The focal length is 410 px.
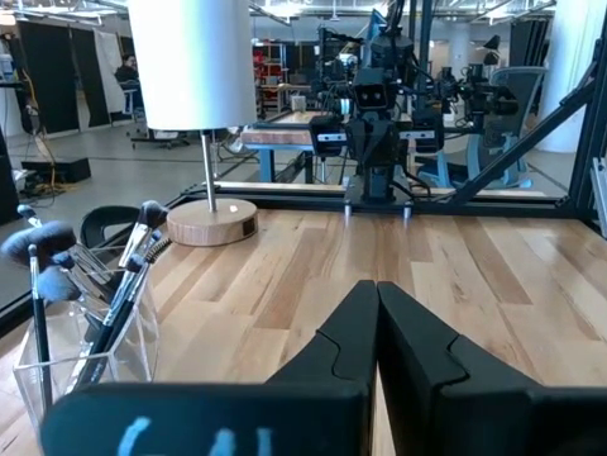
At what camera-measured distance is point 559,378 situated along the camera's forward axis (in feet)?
1.10

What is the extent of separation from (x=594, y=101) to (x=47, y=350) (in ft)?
2.61

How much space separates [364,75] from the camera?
0.56m

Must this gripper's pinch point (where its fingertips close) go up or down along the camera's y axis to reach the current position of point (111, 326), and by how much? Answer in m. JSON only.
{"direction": "down", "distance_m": 0.051}

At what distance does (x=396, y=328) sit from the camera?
0.261ft

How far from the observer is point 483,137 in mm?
1768

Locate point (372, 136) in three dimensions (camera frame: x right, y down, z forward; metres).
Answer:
(0.097, -0.127, 0.563)

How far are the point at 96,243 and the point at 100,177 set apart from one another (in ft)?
13.18

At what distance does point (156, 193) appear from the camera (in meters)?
3.76

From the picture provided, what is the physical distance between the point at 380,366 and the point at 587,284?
517 mm

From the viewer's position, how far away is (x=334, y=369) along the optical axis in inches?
2.39

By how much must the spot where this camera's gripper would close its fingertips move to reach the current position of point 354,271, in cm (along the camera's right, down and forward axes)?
(4.8, 3.8, 43.1)

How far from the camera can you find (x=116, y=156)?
506.4cm

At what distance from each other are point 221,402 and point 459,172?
229.6cm

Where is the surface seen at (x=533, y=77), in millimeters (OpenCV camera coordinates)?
(1016, -665, 1717)

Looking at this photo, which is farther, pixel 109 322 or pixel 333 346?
pixel 109 322

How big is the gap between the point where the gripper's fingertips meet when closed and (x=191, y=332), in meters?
0.36

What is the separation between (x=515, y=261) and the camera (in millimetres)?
543

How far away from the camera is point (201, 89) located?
1.848 ft

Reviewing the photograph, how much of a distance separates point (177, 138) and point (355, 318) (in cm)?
596.6

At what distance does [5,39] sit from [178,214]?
4495 mm

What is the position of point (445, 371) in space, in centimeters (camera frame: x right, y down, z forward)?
(2.2, 2.2, 6.0)

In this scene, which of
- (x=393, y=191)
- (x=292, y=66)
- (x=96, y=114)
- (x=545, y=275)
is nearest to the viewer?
(x=545, y=275)

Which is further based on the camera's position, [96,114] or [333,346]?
[96,114]

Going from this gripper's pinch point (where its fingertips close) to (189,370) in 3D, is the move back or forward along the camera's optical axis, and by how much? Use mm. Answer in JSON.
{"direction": "forward", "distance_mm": 266}

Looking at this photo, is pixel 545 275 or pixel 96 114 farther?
pixel 96 114

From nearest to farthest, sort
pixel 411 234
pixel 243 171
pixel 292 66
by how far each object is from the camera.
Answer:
1. pixel 411 234
2. pixel 292 66
3. pixel 243 171
